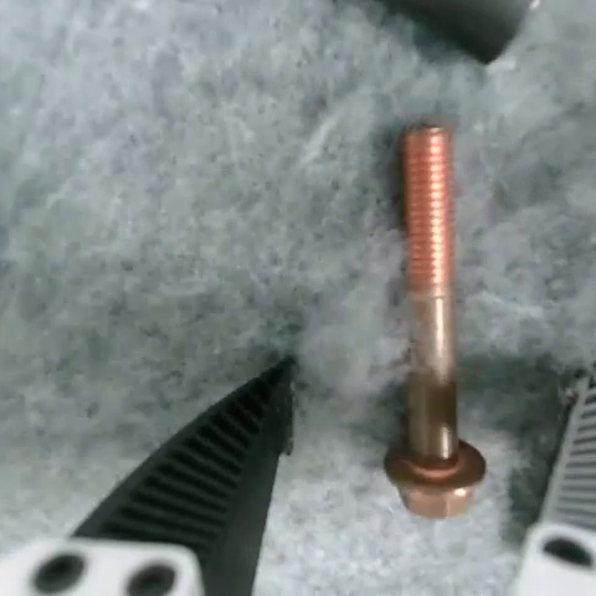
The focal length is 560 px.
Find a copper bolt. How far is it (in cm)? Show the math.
Position in the image: (428, 325)
Edges: (403, 165), (440, 517)
Apparent size = sqrt((440 - 403)^2 + (517 - 165)^2) = 354 px
Actual size: about 6.7 cm
Distance = focal length * actual size / apparent size = 560 * 6.7 / 354 = 10.6 cm
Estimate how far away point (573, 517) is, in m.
0.07
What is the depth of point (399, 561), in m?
0.13
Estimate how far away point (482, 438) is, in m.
0.12
